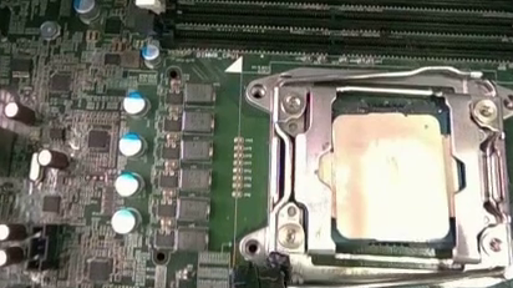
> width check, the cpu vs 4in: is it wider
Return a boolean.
False
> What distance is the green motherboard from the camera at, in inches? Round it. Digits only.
7
